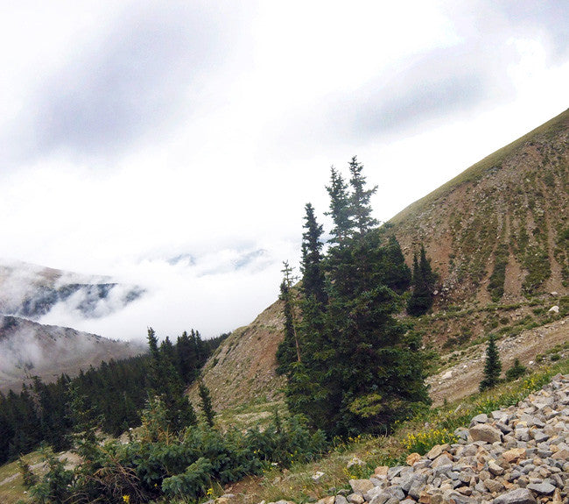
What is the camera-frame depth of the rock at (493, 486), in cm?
494.9
